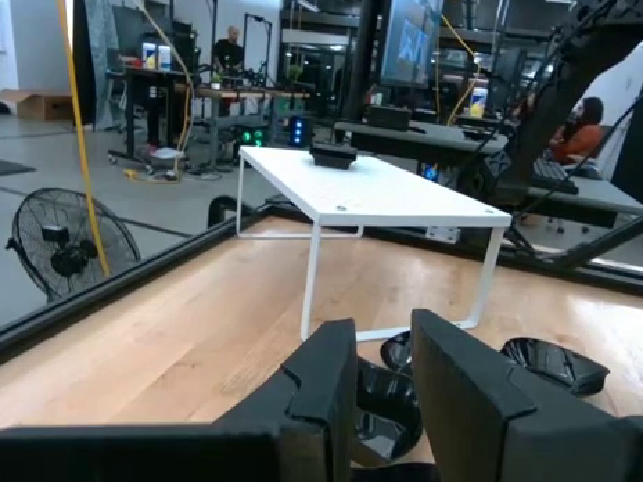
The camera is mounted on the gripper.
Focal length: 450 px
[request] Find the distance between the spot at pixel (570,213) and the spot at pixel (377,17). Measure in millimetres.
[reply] 676 mm.
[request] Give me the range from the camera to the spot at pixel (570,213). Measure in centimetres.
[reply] 101.6 cm.
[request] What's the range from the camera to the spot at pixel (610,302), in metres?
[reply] 0.630 m.
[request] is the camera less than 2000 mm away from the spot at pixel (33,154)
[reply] No.
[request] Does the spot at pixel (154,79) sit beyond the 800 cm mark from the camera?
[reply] No.
